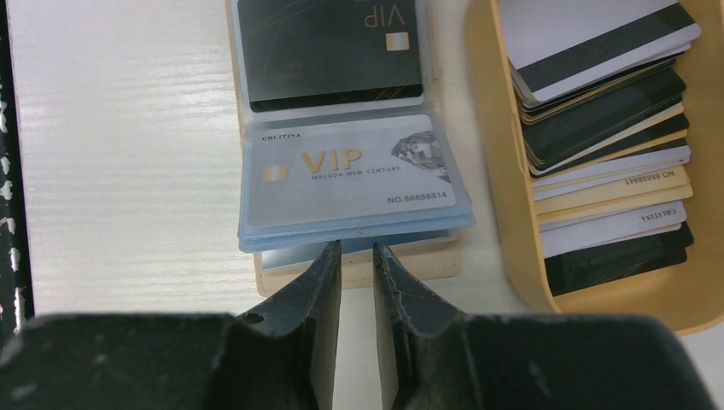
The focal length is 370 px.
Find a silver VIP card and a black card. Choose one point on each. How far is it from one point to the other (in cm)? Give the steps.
Silver VIP card: at (340, 171), depth ≈ 16.0 cm
Black card: at (330, 49), depth ≈ 17.9 cm
Difference across the image ≈ 6.2 cm
Depth difference = 17.9 - 16.0 = 1.9 cm
Distance = √(difference across the image² + depth difference²) = √(6.2² + 1.9²) = 6.5 cm
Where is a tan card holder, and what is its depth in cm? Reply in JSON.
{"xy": [674, 294], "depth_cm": 18.1}
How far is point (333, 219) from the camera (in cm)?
14.7
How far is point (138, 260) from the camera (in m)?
0.185
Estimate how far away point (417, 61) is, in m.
0.182
